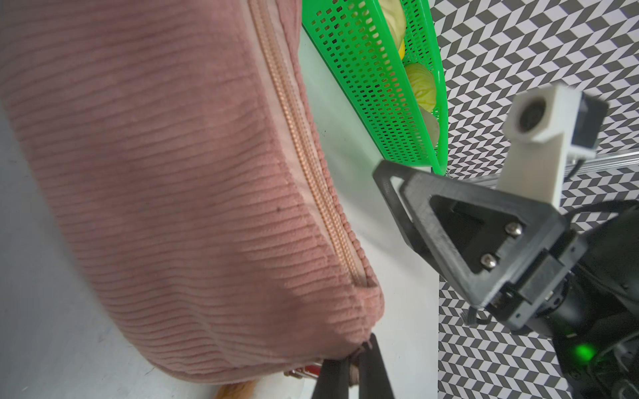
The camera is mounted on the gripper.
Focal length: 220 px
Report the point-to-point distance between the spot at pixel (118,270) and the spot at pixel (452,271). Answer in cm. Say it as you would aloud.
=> eighteen centimetres
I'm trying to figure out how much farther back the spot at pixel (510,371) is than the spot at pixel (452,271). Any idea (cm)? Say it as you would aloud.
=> forty-seven centimetres
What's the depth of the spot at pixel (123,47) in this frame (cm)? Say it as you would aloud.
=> eight centimetres
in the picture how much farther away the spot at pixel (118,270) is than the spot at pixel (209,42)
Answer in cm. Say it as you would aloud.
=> three centimetres
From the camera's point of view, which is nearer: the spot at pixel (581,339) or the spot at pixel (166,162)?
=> the spot at pixel (166,162)
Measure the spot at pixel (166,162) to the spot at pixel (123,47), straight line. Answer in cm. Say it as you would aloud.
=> four centimetres
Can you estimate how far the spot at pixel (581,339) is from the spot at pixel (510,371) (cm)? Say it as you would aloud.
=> sixty-two centimetres
